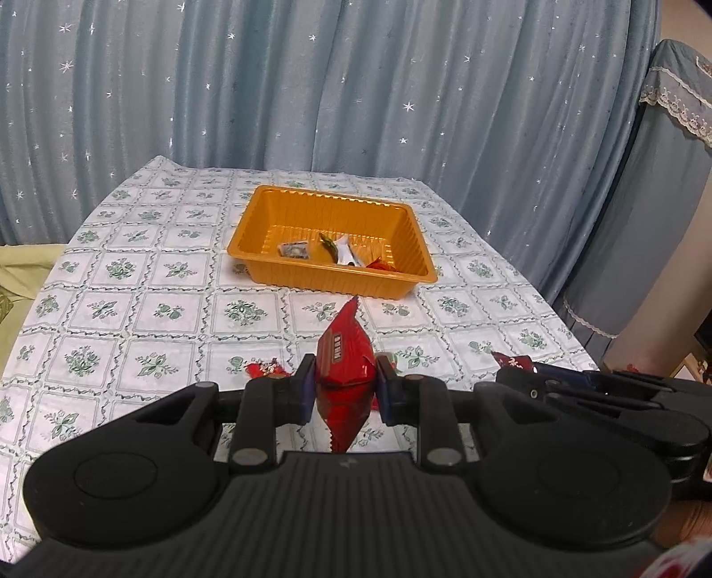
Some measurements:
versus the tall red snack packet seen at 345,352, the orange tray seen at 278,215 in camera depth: farther
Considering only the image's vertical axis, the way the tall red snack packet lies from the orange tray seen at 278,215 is down.
